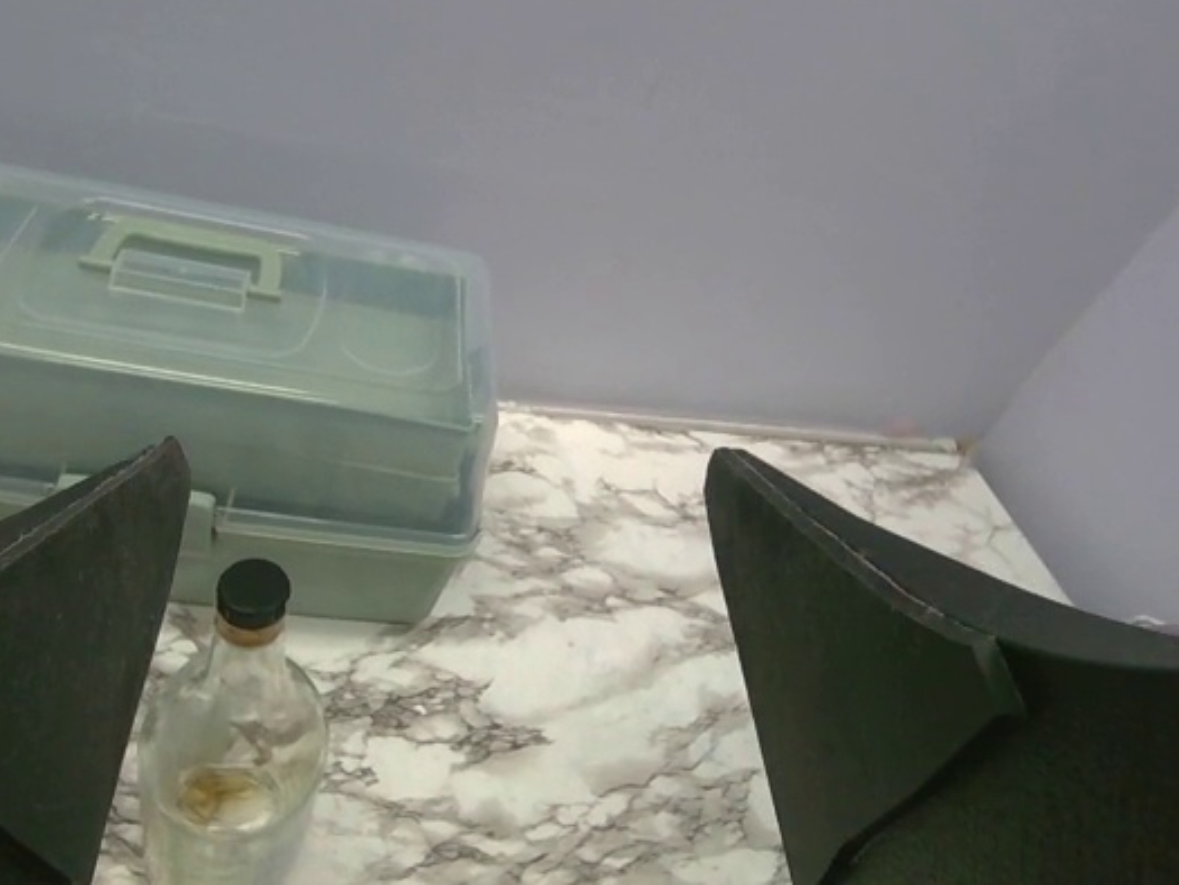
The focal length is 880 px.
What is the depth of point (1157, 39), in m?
0.711
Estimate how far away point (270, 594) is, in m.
0.343
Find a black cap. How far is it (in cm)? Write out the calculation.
Position in the image: (250, 603)
Endpoints: (216, 595), (288, 595)
Size in pixels = 288 - 216 = 72 px
Real size ≈ 2.7 cm
Distance = focal length × real size / size in pixels = 880 × 2.7 / 72 = 33.0 cm
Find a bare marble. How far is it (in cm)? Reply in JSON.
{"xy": [551, 733], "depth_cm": 60.4}
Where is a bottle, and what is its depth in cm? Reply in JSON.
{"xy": [236, 728], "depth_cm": 38.6}
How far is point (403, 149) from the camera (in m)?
0.681
